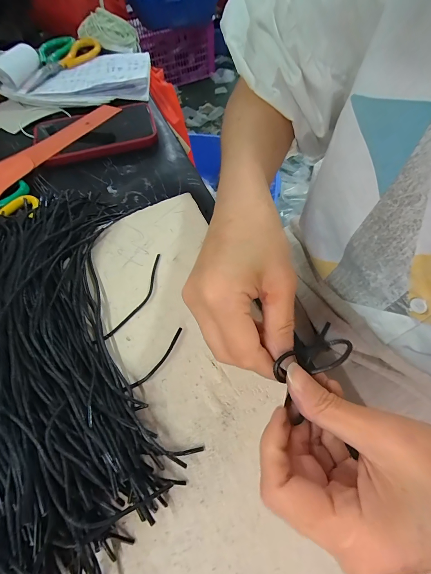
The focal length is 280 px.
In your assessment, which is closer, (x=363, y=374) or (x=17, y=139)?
(x=363, y=374)

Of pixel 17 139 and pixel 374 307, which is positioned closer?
pixel 374 307

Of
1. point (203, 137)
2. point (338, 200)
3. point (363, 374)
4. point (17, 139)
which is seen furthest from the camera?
point (203, 137)

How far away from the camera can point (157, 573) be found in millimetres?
176

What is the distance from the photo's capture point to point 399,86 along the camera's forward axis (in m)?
0.180

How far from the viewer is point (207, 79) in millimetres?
1990

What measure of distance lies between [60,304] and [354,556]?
24.7 centimetres

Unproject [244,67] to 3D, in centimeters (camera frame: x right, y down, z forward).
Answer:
(2.6, -19.9, 25.3)

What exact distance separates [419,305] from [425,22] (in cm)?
18.4

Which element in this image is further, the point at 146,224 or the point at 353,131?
the point at 146,224

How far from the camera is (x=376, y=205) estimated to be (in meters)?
0.222

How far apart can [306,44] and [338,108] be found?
56 mm

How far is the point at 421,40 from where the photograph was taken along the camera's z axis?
0.164 meters

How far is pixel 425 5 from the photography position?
0.514 ft

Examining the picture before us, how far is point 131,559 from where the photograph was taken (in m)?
0.179

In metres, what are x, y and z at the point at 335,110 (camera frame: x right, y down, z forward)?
(0.105, -0.156, 0.245)

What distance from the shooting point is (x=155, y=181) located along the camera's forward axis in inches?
13.86

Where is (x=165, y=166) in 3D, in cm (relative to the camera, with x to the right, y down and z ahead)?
(-6.5, -15.8, 36.6)

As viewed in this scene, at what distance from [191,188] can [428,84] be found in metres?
0.243

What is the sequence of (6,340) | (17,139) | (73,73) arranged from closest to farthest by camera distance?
(6,340) < (17,139) < (73,73)

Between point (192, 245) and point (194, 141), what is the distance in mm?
1143

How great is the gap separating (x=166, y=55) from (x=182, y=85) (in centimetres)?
18.4

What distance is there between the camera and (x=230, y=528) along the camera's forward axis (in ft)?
0.607
